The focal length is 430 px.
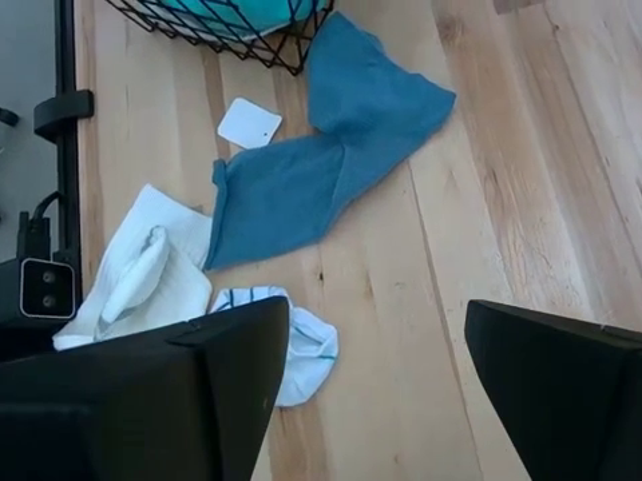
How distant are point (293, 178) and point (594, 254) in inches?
8.15

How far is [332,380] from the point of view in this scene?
291mm

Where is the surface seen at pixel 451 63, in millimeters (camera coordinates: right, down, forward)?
(97, -131, 319)

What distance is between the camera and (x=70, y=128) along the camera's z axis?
0.398 m

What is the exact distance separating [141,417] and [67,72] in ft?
1.514

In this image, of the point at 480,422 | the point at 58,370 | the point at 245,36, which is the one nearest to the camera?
the point at 58,370

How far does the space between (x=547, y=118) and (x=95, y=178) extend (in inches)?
14.15

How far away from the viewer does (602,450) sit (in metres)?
0.063

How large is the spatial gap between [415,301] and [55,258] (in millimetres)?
292

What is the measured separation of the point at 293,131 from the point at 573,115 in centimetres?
19.9

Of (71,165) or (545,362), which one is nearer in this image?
(545,362)

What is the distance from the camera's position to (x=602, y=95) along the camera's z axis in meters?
0.286

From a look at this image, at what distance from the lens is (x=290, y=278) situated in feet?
1.029

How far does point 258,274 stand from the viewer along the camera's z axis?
1.052 feet

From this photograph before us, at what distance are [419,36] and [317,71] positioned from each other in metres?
0.084

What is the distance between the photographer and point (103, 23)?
41.6 cm

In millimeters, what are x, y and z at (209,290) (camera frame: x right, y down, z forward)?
(-81, 37, 319)

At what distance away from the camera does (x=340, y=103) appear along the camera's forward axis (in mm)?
308

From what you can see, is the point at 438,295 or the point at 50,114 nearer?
the point at 438,295

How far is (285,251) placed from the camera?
0.318 meters

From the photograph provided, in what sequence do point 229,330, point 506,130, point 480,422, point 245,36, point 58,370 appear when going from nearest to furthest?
point 58,370
point 229,330
point 480,422
point 506,130
point 245,36

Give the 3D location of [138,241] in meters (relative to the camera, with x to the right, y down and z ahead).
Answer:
(-0.140, 0.001, 0.339)

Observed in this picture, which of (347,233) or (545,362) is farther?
(347,233)
